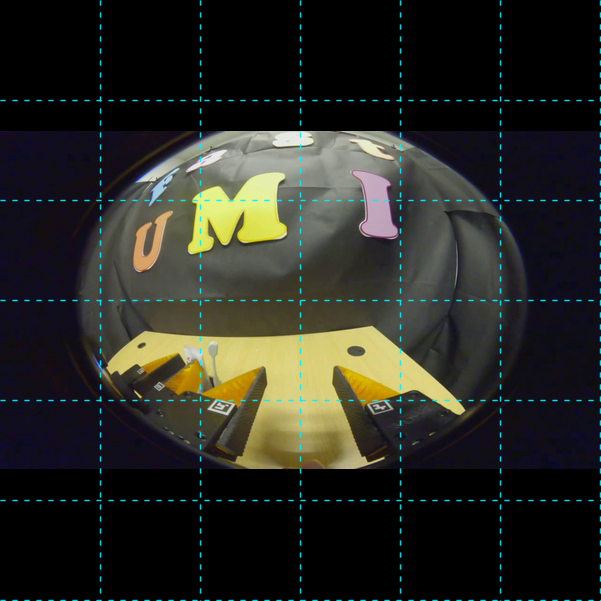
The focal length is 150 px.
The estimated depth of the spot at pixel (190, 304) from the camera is 18 in.
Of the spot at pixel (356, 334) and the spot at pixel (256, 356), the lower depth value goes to the spot at pixel (256, 356).
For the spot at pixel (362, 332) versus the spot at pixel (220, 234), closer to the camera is the spot at pixel (220, 234).
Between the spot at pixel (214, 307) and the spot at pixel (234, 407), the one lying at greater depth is the spot at pixel (214, 307).
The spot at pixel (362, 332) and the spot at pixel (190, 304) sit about 25 in from each other.
